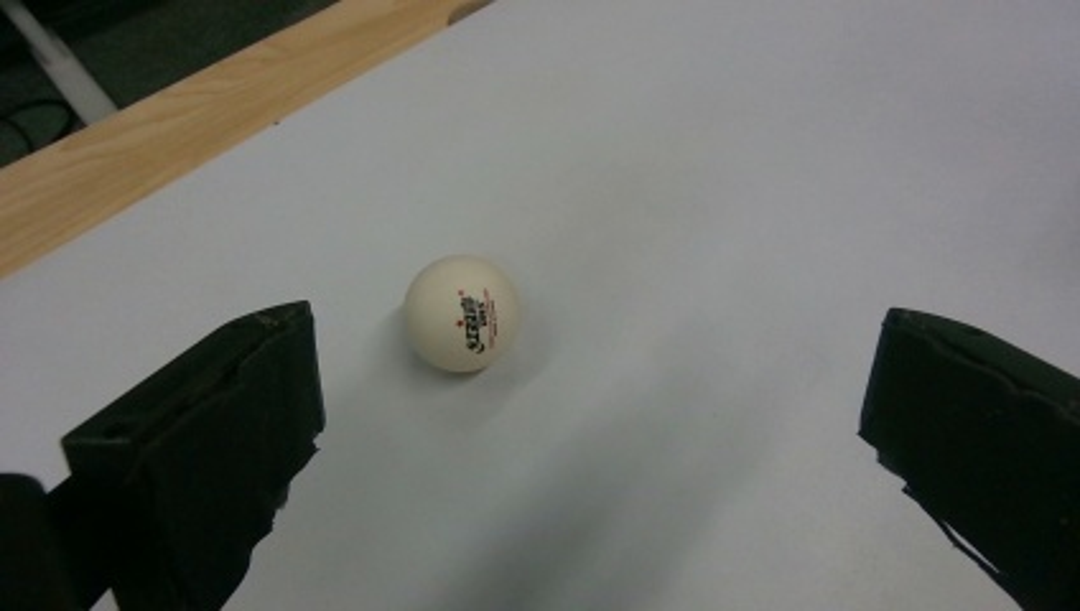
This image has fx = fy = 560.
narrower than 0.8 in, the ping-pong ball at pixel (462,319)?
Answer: No.
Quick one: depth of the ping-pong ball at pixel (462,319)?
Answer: 6.9 in.
